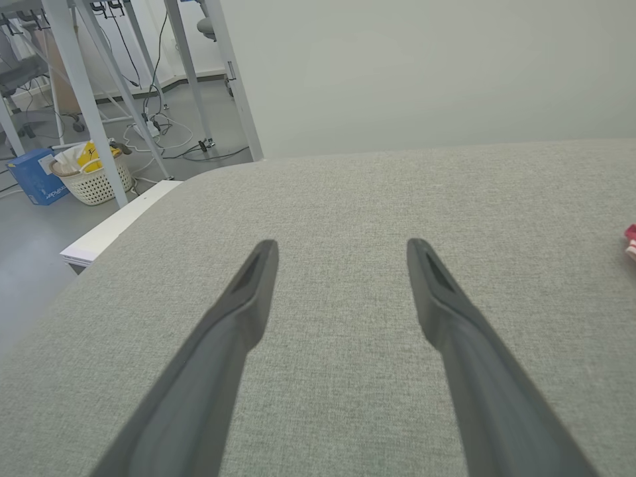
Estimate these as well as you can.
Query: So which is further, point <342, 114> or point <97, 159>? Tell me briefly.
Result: Farther: point <97, 159>
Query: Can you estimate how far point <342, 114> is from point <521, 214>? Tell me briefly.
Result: Just about 18.1 inches.
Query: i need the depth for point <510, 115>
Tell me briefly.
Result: 22.2 inches from the camera.
